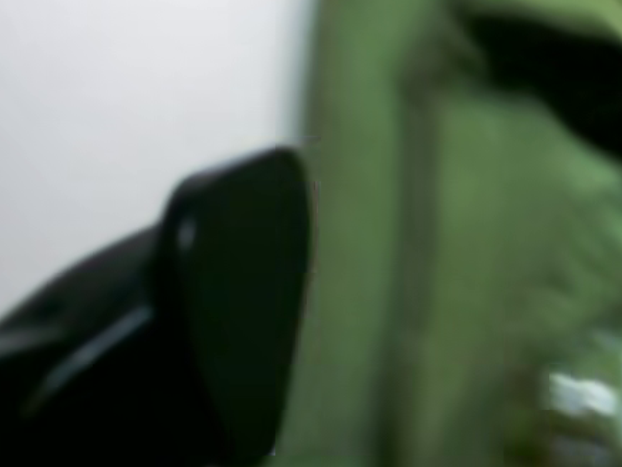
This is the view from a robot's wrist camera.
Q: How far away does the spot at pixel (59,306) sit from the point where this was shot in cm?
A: 8.3 cm
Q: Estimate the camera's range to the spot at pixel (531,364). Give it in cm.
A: 16.3 cm
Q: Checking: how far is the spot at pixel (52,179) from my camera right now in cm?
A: 16.1 cm
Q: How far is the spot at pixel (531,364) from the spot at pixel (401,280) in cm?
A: 3.4 cm
